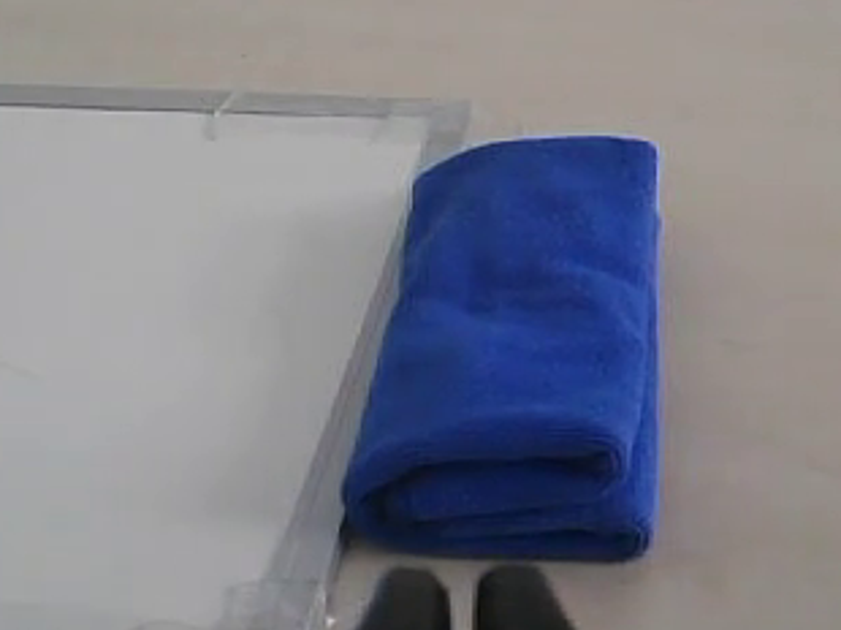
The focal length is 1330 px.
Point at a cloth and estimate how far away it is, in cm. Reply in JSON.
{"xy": [524, 346], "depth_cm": 37.4}
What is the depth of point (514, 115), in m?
0.545
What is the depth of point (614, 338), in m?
0.376
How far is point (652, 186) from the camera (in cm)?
43.5
